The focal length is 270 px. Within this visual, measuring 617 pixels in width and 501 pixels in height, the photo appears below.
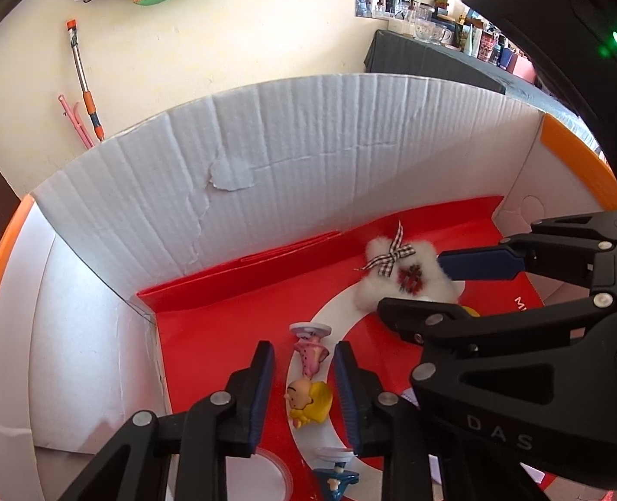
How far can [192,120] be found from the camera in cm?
8.1

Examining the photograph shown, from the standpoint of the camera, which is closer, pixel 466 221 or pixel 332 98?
pixel 332 98

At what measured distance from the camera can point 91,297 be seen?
9.1 cm

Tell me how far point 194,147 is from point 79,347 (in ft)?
0.297

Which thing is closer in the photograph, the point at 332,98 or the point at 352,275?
the point at 332,98

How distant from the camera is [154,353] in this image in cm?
13.0

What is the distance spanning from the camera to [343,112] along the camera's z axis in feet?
0.326

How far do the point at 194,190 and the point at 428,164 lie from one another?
4.71 inches

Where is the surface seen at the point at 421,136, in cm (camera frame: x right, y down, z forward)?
(5.7, -5.9, 11.7)

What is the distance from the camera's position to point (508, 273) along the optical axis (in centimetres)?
11.0

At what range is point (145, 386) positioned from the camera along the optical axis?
4.20 inches

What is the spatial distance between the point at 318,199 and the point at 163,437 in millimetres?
118

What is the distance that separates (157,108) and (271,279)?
1.109 metres

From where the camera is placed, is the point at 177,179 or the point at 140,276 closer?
the point at 177,179

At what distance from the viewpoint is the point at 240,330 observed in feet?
0.462

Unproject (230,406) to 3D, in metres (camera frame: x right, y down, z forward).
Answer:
(-0.024, 0.047, 0.068)

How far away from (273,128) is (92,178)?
0.073 m

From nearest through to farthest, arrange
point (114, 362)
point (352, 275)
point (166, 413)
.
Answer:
1. point (114, 362)
2. point (166, 413)
3. point (352, 275)

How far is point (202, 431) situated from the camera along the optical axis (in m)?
0.056

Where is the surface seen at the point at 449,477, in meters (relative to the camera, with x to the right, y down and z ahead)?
(0.039, 0.060, 0.044)

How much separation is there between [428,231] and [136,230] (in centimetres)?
17.6

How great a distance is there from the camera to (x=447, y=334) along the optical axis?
0.262ft

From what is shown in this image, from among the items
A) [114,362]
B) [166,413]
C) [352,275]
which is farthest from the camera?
[352,275]
